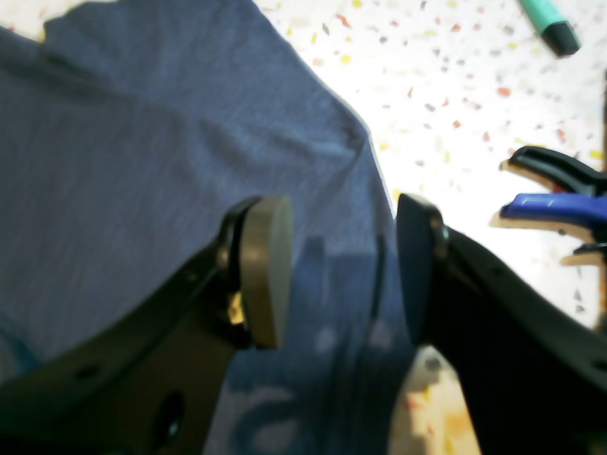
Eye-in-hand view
- Estimate the distance that separates the surface at x=172, y=73 and the surface at x=234, y=139.
[A] 7.7 cm [B] 14.0 cm [C] 25.5 cm
- [A] 7.7 cm
- Give me the range from the camera to the surface at x=234, y=139.
[A] 28.5 cm [B] 16.3 cm
- [A] 28.5 cm
- What depth would a depth sensor at the camera report for the surface at x=371, y=307?
[A] 12.3 cm [B] 93.2 cm [C] 47.4 cm [D] 24.1 cm
- [D] 24.1 cm
- Compute the depth of the surface at x=229, y=411 in camera coordinates.
[A] 13.2 cm [B] 8.1 cm [C] 21.5 cm [D] 4.9 cm
- [C] 21.5 cm
- Find the depth of the surface at x=172, y=73.
[A] 69.8 cm [B] 19.6 cm [C] 29.9 cm [D] 45.7 cm
- [C] 29.9 cm
- Let me know the depth of the surface at x=305, y=105.
[A] 54.8 cm [B] 30.1 cm
- [B] 30.1 cm
- i need the depth for the surface at x=572, y=152
[A] 8.1 cm [B] 30.1 cm [C] 4.2 cm [D] 15.6 cm
- [B] 30.1 cm
